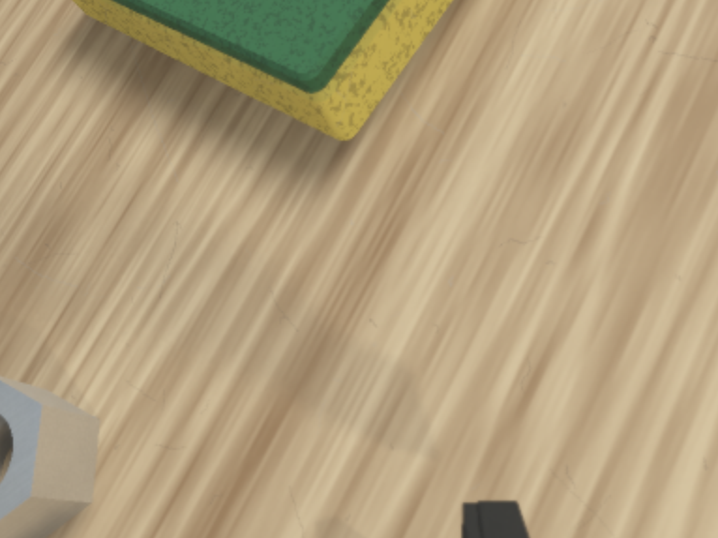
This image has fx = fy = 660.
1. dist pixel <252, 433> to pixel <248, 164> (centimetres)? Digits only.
6.8
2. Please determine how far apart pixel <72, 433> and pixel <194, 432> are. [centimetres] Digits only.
2.6
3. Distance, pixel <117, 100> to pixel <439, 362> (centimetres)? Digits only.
12.2
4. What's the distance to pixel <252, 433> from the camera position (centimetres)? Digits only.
14.0
